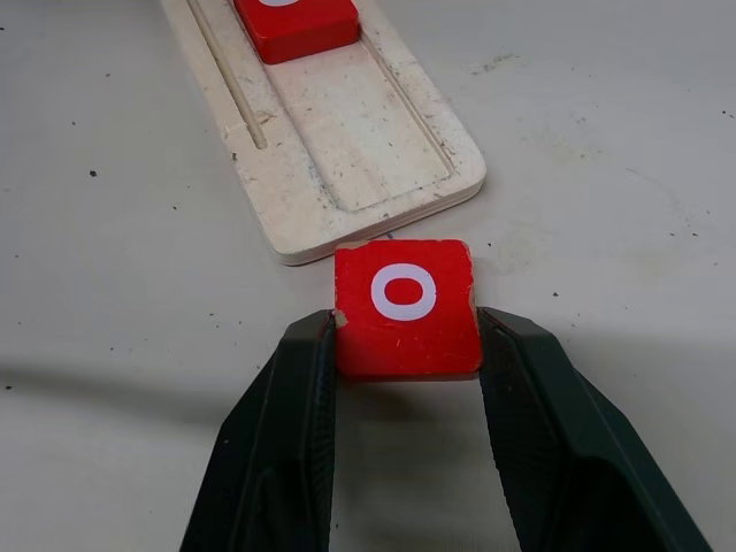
Prompt: Who is nearer to the camera, the wooden tray at 346,161 or the spot at 559,500?
Response: the spot at 559,500

Prompt: Would you say the spot at 215,381 is behind the spot at 214,158, depth-wise, from the camera's view?
Response: no

Prompt: depth of the spot at 240,151 relative to the spot at 508,449, how much more
Round it.
Response: about 4 centimeters

Prompt: Compare the depth of the spot at 507,360 and the spot at 322,110; which is closer to the camera?
Response: the spot at 507,360

Prompt: How far does the wooden tray at 346,161 sit from the spot at 508,449? Round it.
Response: about 8 centimeters

